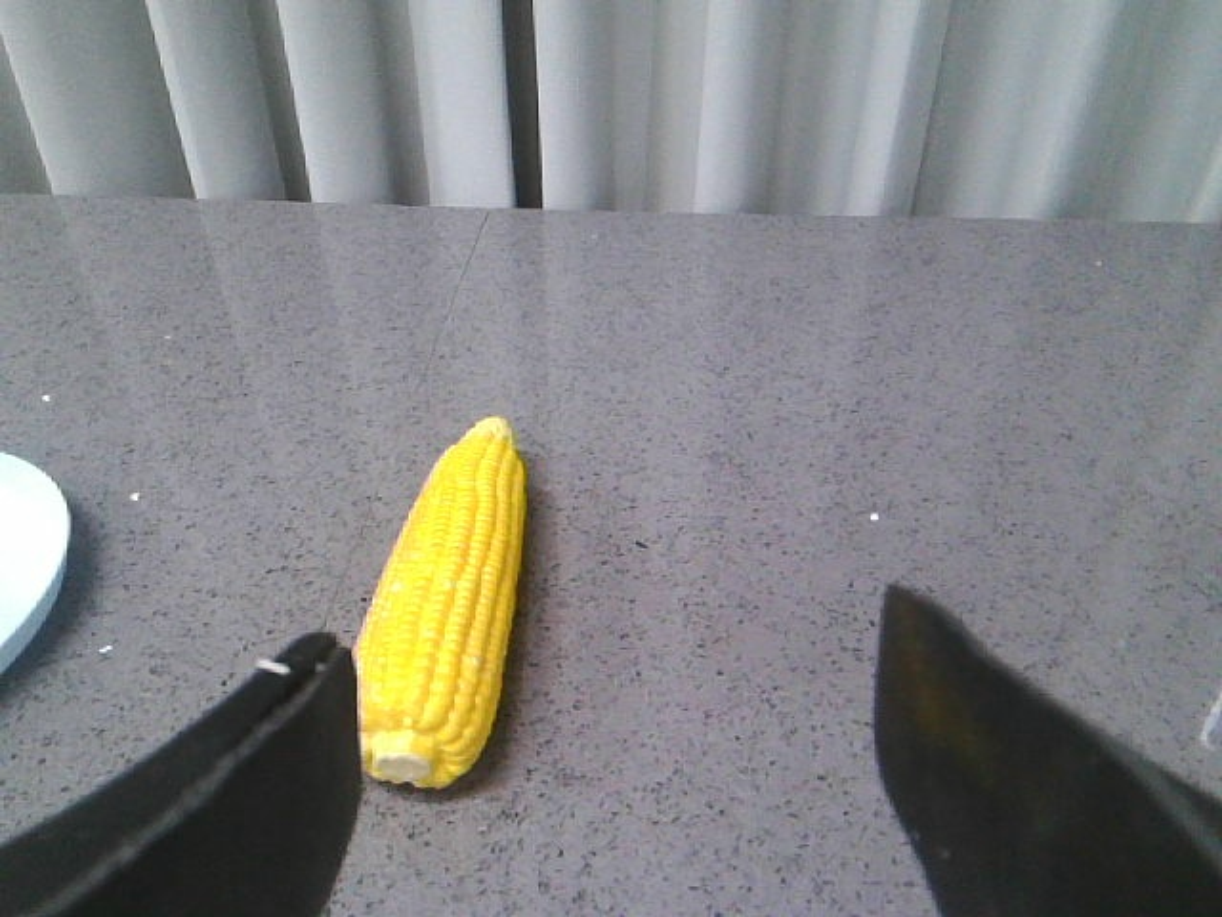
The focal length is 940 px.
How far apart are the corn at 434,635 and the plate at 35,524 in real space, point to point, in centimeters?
The distance of the corn at 434,635 from the plate at 35,524 is about 20.5 cm.

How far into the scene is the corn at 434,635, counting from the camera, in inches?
The corn at 434,635 is at a depth of 12.1 in.

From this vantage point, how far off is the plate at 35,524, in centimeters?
The depth of the plate at 35,524 is 39.6 cm.

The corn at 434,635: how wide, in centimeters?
The true width of the corn at 434,635 is 4.8 cm.

